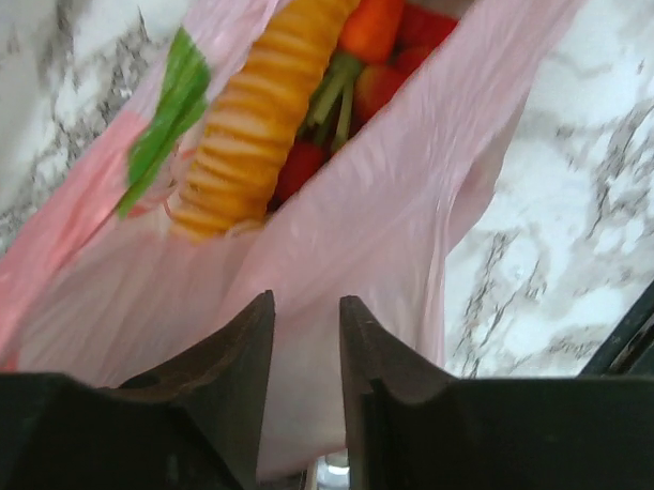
I'd like the distance from the camera to the carrot @ <373, 23>.
(A) 23.8 centimeters (B) 15.7 centimeters
(A) 23.8 centimeters
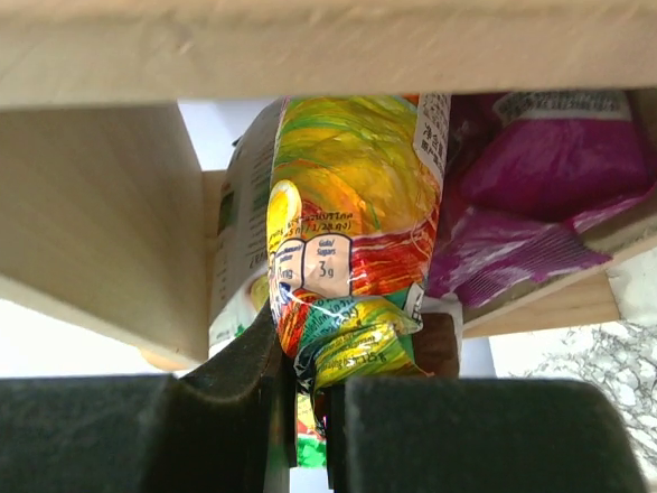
I'd like the distance from the camera to the yellow-red snack bag @ <349, 250>.
(A) 13.1 centimeters (B) 8.9 centimeters
(B) 8.9 centimeters
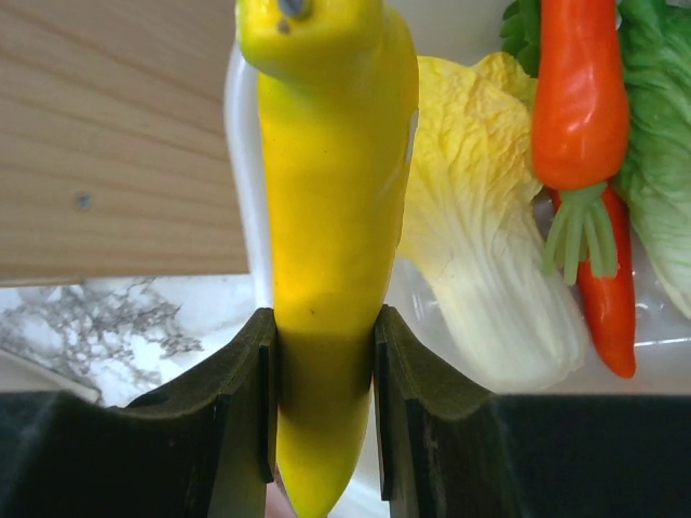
I'd like the distance from the camera to point <423, 128>.
(A) 7.5 centimeters (B) 13.1 centimeters (C) 23.0 centimeters (D) 4.3 centimeters
(C) 23.0 centimeters
